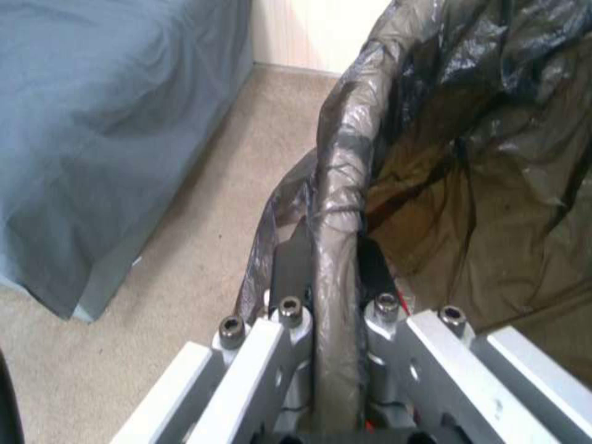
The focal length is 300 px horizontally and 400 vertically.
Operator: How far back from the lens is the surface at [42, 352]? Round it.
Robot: Roughly 58 centimetres.
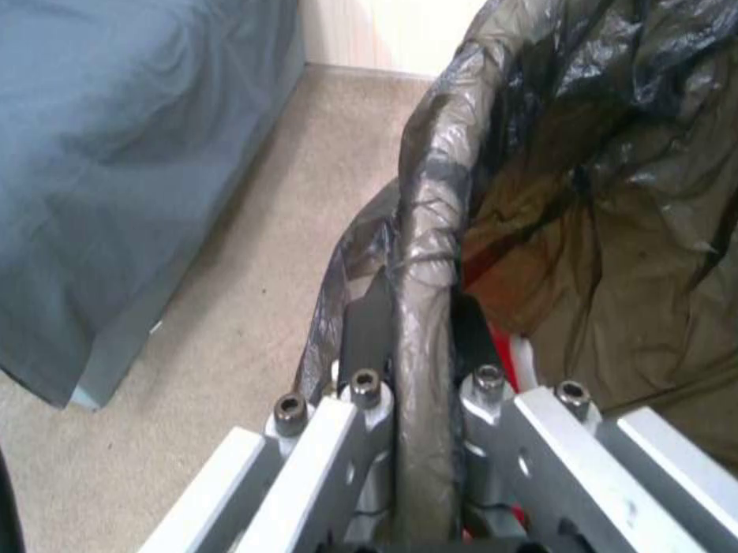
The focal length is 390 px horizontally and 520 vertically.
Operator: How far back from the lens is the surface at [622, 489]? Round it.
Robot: Roughly 7 centimetres.
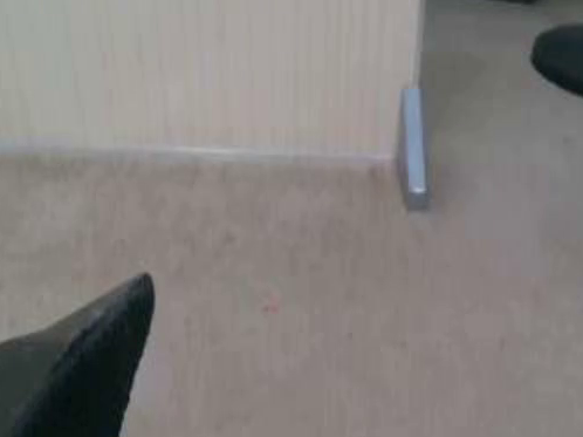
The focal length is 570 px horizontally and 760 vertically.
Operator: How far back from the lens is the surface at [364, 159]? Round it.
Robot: Roughly 101 centimetres.
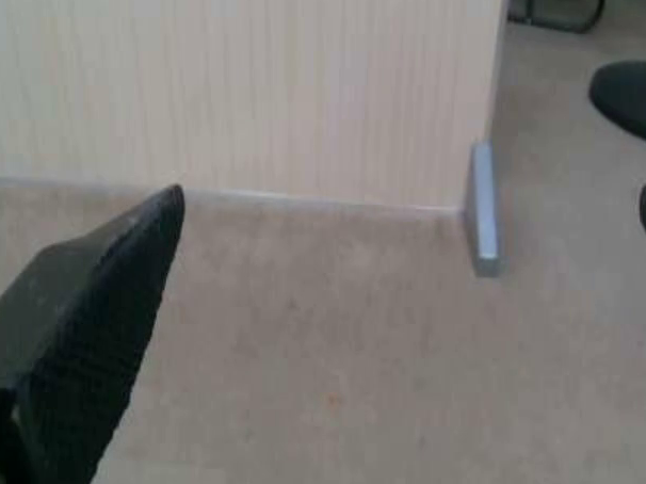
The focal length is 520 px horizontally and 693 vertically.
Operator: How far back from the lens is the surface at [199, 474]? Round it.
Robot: Roughly 55 centimetres.
